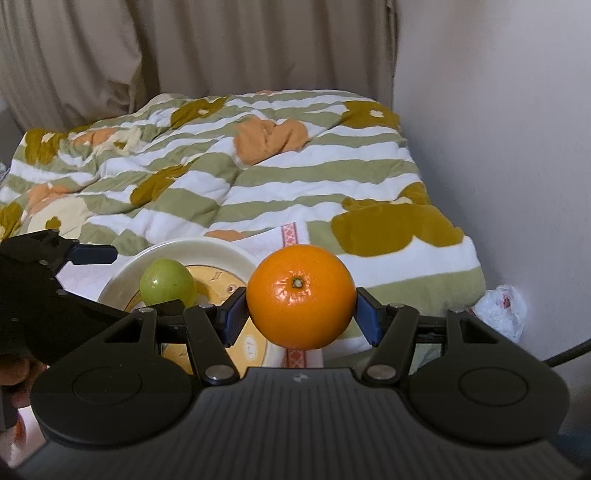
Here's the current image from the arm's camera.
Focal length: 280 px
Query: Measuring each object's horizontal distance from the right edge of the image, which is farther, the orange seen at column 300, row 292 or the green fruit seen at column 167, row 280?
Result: the green fruit
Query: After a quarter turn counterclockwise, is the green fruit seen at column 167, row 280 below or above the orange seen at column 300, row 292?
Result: below
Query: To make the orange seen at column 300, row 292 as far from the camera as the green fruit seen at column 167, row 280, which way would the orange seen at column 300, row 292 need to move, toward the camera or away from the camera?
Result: away from the camera
